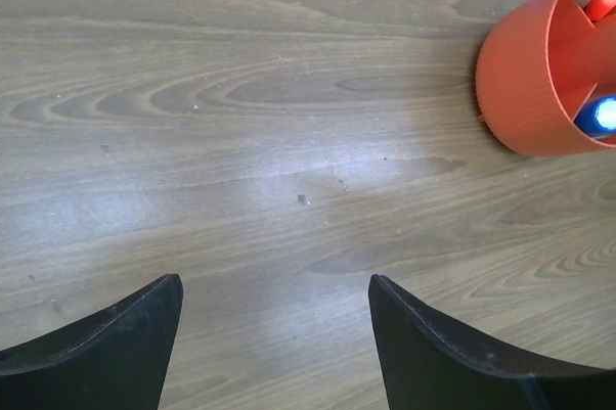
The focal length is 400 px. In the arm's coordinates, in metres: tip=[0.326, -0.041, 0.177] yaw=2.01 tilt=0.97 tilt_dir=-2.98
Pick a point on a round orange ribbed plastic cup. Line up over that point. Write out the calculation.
Round orange ribbed plastic cup: pixel (530, 97)
Spot straight below the gripper: (203, 266)
Error right in the picture ≈ 0.252 m
Error up in the picture ≈ 0.137 m
Picture right, in the arm's axes = (cos(yaw), sin(yaw)) = (cos(2.01), sin(2.01)) = (-0.425, 0.905)
Picture up, in the arm's axes = (-sin(yaw), cos(yaw)) = (-0.905, -0.425)
Move = error right × picture right + error up × picture up = 0.252 × (-0.425, 0.905) + 0.137 × (-0.905, -0.425) = (-0.231, 0.170) m
New position = tip + move = (0.326, -0.041) + (-0.231, 0.170) = (0.095, 0.129) m
Distance to move = √((-0.231)² + 0.170²) = 0.287 m
Lined up already (within 0.02 m)? 0.287 ≥ 0.02, so no
